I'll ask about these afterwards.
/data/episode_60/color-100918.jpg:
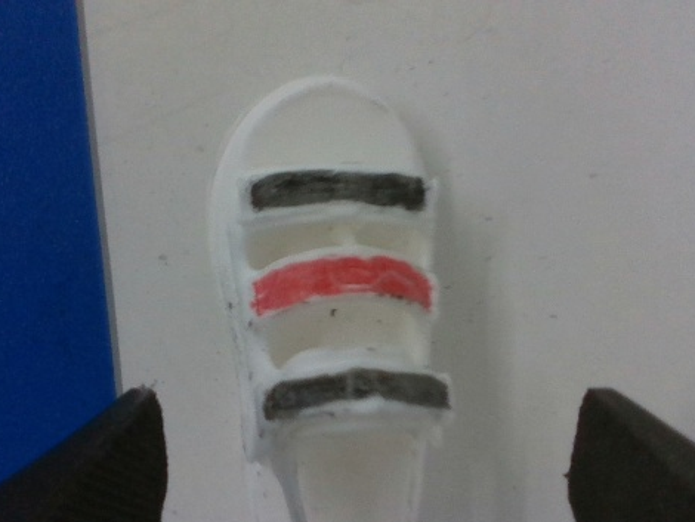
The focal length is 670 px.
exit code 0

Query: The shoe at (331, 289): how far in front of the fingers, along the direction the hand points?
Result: around 1.4 inches
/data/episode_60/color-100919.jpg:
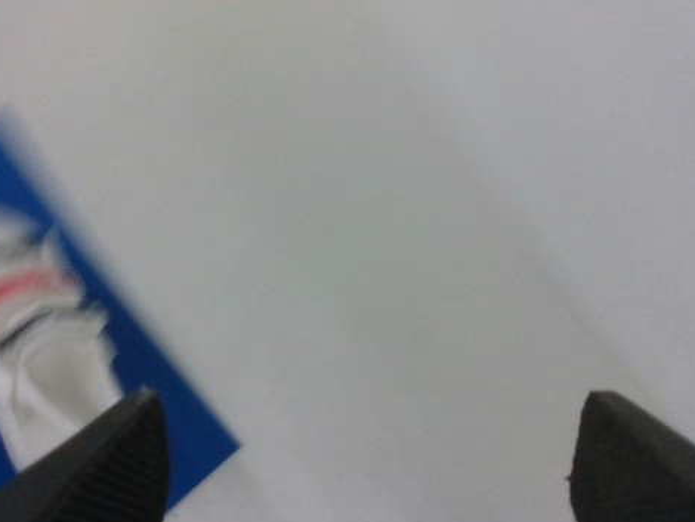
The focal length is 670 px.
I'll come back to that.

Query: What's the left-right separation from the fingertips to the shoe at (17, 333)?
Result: left: 5.7 inches
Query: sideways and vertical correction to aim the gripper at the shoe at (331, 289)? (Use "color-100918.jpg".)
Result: left: 0.2 inches, then up: 0.6 inches
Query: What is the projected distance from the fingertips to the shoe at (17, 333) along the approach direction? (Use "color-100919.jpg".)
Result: around 6.5 inches
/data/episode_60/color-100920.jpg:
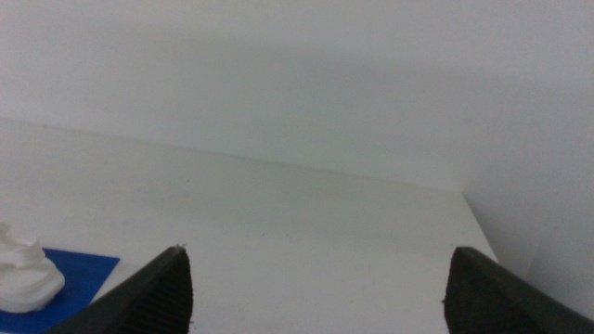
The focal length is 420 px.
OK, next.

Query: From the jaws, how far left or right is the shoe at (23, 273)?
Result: left: 8.7 inches
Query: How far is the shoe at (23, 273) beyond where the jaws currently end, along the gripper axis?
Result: around 7.0 inches
